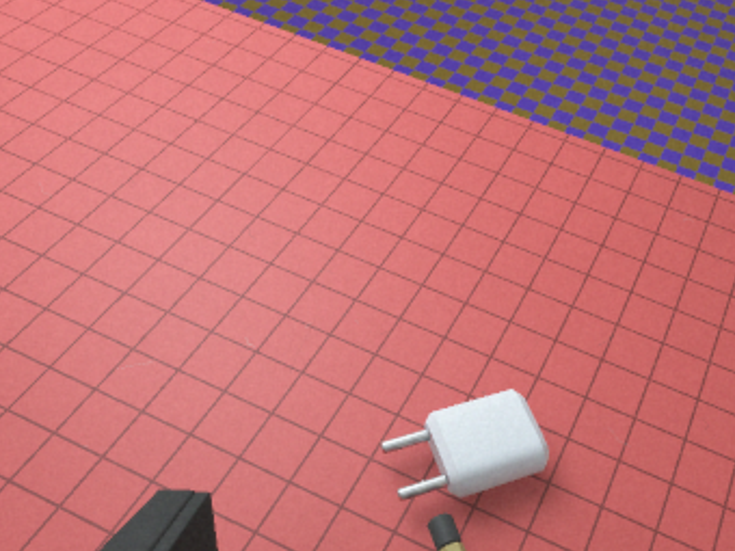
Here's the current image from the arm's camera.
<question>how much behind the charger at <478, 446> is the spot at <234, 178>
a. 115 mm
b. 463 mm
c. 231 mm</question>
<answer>a</answer>
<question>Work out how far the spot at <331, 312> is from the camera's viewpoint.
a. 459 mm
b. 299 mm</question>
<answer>b</answer>
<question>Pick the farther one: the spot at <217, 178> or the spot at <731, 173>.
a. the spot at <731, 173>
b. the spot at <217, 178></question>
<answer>a</answer>
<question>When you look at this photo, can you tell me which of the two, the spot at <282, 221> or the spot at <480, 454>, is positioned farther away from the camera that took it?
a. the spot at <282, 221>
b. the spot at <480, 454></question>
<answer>a</answer>
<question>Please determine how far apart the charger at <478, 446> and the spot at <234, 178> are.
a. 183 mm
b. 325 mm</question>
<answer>a</answer>
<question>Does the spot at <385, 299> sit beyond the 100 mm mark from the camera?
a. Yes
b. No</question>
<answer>a</answer>
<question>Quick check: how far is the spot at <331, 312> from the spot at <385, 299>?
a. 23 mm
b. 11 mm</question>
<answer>a</answer>
